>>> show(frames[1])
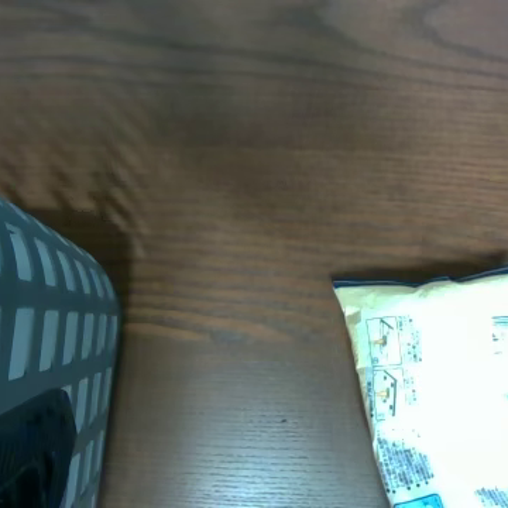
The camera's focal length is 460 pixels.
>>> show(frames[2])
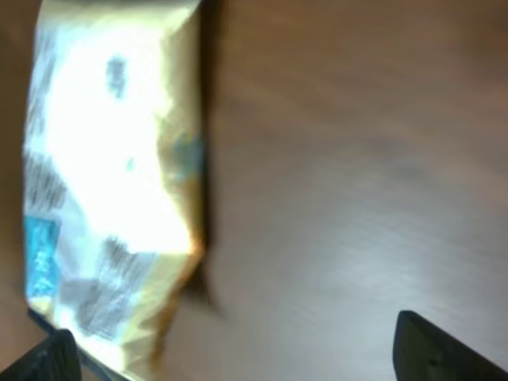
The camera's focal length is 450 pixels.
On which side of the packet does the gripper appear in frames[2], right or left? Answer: right
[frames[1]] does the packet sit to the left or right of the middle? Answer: right
